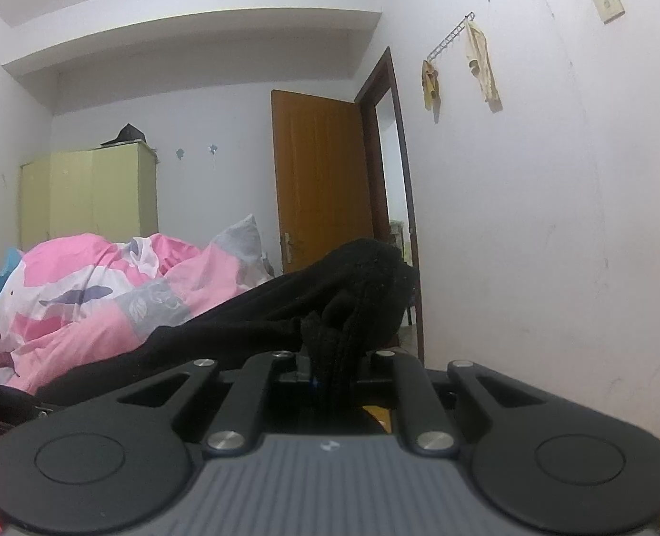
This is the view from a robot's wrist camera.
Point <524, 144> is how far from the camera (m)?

Close to 0.892 m.

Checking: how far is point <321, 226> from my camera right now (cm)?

247.5 cm, roughly.

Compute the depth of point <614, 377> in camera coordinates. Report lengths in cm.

Roughly 62.7 cm from the viewpoint.

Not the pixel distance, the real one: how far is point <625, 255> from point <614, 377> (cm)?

Estimated: 29.6 cm.

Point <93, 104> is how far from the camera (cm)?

That's 237.1 cm.

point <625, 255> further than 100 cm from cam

no

